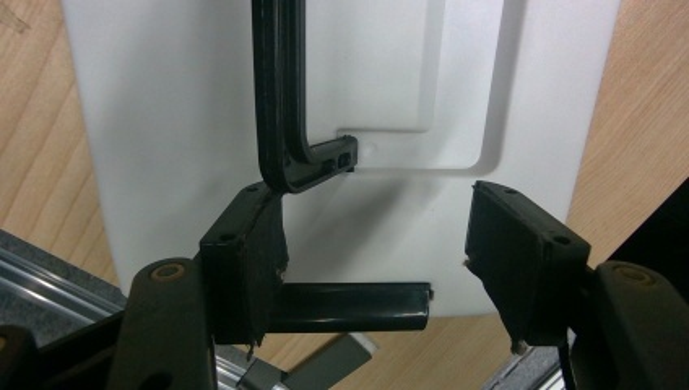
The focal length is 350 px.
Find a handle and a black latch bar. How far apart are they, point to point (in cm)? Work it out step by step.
Handle: at (277, 98), depth ≈ 6.5 cm
Black latch bar: at (358, 307), depth ≈ 13.9 cm
Difference across the image ≈ 6.5 cm
Depth difference = 13.9 - 6.5 = 7.4 cm
Total distance = √(difference across the image² + depth difference²) = √(6.5² + 7.4²) = 9.8 cm
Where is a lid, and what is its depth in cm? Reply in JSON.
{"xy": [171, 122], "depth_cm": 11.8}
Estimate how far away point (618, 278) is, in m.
0.065
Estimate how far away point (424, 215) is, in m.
0.135
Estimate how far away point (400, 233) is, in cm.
13.7
